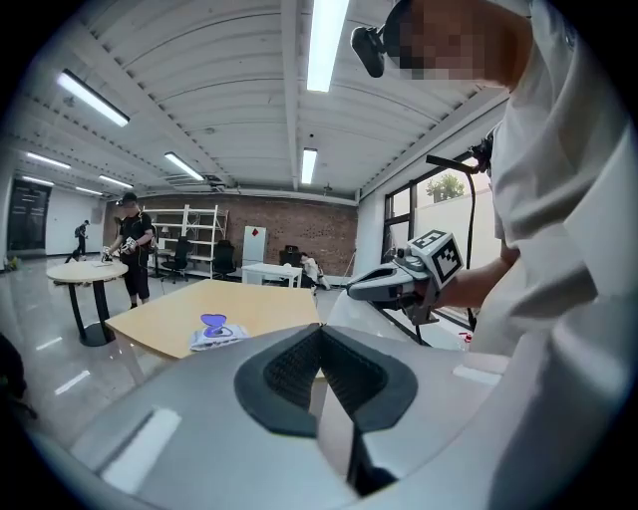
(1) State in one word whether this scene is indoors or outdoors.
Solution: Indoors
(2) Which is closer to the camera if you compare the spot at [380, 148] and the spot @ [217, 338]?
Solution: the spot @ [217, 338]
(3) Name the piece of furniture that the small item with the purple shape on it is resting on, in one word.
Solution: Table
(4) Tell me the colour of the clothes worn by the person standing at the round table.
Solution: Black
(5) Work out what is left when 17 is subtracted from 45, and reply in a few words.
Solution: 28 is left
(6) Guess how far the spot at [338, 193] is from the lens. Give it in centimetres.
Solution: 439 centimeters
